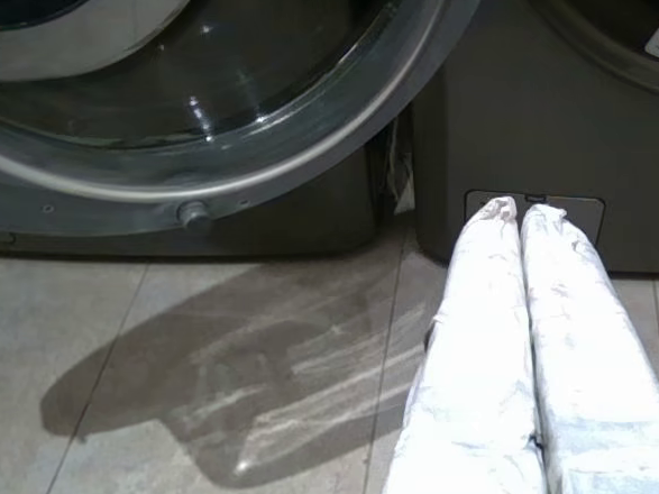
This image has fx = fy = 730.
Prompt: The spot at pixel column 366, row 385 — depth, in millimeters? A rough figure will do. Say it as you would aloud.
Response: eight hundred sixty-six millimetres

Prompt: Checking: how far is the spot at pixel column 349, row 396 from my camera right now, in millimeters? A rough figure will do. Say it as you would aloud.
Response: eight hundred fifty-seven millimetres

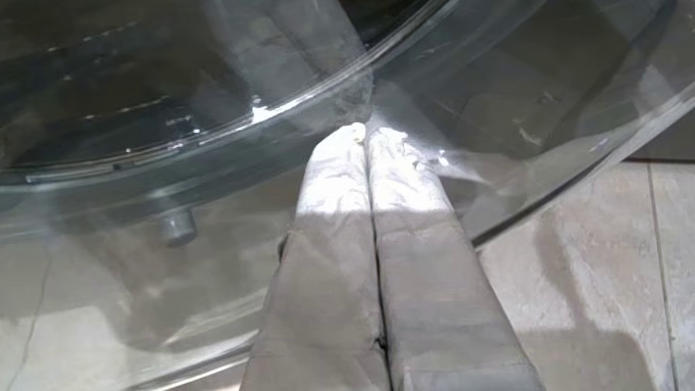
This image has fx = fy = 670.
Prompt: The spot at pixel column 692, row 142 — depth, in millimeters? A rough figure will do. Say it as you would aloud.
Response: seven hundred forty-two millimetres

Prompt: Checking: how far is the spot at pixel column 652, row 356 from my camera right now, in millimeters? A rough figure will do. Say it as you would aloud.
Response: seven hundred twelve millimetres

